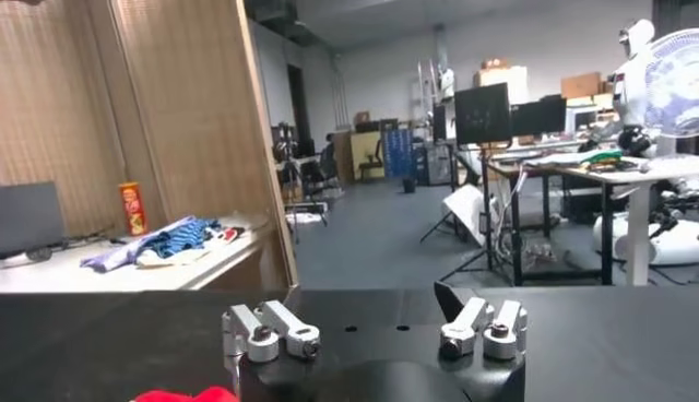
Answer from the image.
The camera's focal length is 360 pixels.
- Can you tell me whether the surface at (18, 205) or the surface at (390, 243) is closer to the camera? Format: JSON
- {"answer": "surface at (18, 205)"}
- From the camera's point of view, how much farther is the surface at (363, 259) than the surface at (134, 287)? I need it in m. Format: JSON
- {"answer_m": 2.29}
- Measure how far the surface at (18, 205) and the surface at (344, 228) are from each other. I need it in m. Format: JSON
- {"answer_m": 3.09}
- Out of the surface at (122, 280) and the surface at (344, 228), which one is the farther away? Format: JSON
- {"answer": "surface at (344, 228)"}
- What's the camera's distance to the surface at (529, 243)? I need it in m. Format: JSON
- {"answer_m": 2.88}
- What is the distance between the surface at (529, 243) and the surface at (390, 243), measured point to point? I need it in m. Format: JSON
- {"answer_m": 1.20}
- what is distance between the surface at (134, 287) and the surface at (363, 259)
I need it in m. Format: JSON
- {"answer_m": 2.38}
